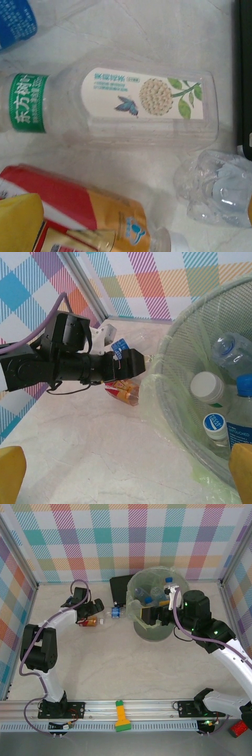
Q1. For the red-labelled bottle located at [83, 210], what's the left/right correction for the gripper in centimeters? No need to be exact. Positive means right.
A1. -3

Q2. The red-labelled bottle located at [83, 210]: how far above or below the gripper axis, as the wrist camera sees it in centimeters? No need to be exact. Use signs: + is up.
A2. -2

